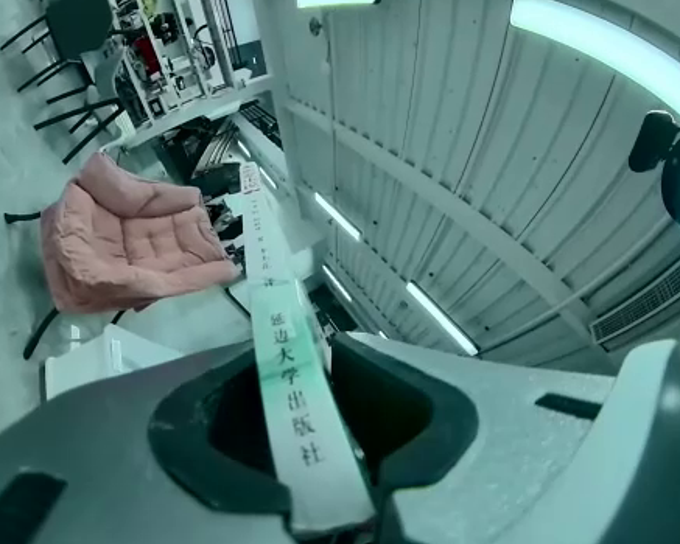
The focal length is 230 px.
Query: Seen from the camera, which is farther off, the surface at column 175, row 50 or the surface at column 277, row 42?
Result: The surface at column 277, row 42
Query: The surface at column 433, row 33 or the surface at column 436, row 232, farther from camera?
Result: The surface at column 436, row 232
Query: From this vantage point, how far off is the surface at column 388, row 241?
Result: 3.73 m
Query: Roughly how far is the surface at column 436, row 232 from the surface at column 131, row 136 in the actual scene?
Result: 3.63 m
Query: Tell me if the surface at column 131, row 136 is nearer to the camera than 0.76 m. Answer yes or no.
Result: No
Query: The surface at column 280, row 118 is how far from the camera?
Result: 3.67 m
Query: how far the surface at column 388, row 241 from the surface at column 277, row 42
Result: 3.74 m
